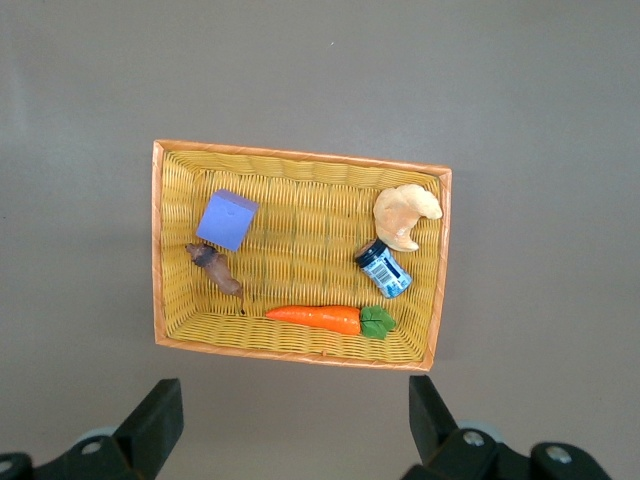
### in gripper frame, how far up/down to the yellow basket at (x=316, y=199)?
up 74 mm

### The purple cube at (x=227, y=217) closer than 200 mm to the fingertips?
no

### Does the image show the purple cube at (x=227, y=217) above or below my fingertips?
above

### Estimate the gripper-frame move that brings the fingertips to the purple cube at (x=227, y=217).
left 111 mm / up 51 mm / forward 358 mm

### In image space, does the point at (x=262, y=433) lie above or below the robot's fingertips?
below

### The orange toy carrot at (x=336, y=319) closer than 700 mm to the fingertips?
yes

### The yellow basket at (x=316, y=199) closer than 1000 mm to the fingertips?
yes

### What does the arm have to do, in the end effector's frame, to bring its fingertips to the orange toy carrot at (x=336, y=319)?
right 35 mm / down 100 mm / forward 392 mm

